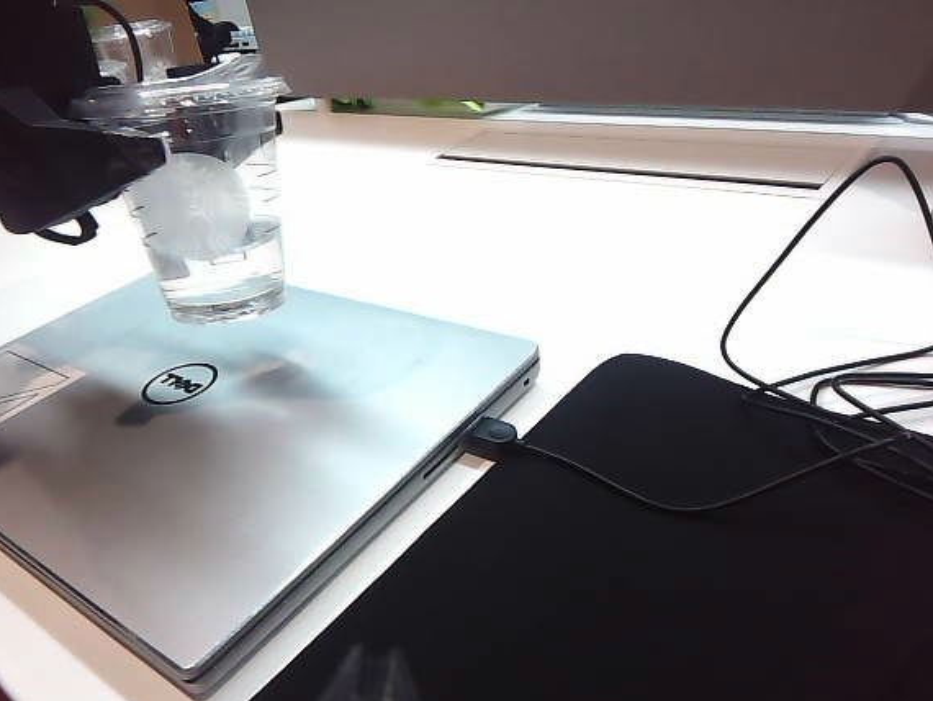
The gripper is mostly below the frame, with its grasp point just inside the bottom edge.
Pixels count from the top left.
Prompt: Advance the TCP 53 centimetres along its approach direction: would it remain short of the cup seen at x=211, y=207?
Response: No.

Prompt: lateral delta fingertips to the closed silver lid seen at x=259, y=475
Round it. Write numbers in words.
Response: Left eight centimetres.

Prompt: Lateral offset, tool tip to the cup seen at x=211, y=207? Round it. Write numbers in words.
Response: Left eleven centimetres.

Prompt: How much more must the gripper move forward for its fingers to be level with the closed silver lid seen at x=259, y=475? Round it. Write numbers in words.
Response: Nineteen centimetres.

